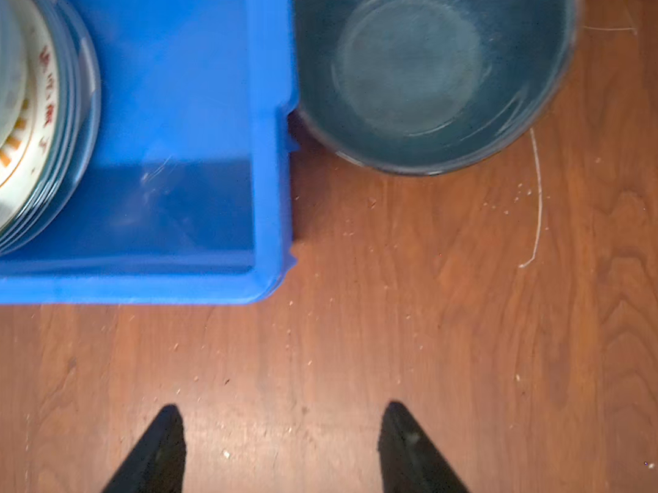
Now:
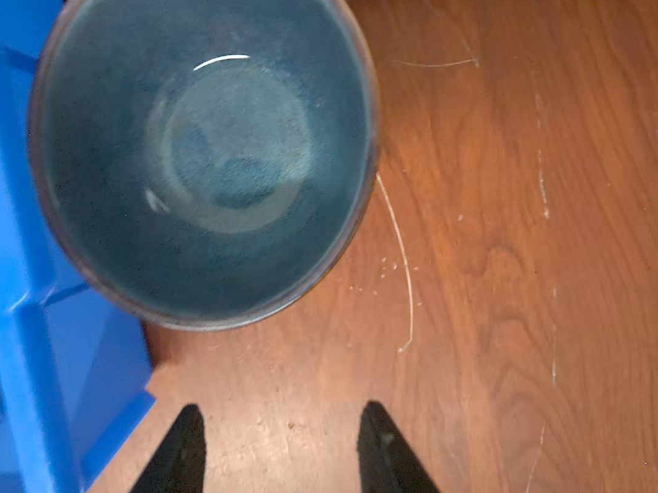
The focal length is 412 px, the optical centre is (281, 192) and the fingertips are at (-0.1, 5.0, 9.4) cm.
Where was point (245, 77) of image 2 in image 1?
[427, 10]
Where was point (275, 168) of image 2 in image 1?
[439, 88]
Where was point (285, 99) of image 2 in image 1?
[460, 32]
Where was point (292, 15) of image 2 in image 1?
out of view
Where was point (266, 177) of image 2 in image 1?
[429, 94]
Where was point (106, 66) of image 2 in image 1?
out of view
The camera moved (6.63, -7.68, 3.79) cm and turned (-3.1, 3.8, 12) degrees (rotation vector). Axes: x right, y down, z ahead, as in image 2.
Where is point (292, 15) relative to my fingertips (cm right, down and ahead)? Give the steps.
Same point in image 1: out of view, so can't triangulate
Depth by eye ≈ 16.7 cm
Right of the camera ≈ 0.5 cm
Down from the camera ≈ -6.7 cm
From the fingertips = (right, down, depth) - fingertips = (0.5, -6.7, 16.7) - (-0.1, 5.0, 9.4) = (0.6, -11.7, 7.3) cm
Between the fingers? no
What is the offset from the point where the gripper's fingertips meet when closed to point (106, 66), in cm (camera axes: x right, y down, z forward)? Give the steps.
Same point in image 1: out of view, so can't triangulate
Depth by eye ≈ 18.2 cm
Right of the camera ≈ -7.8 cm
Down from the camera ≈ -5.2 cm
From the fingertips = (right, down, depth) - fingertips = (-7.8, -5.2, 18.2) - (-0.1, 5.0, 9.4) = (-7.7, -10.2, 8.8) cm
Between the fingers? no
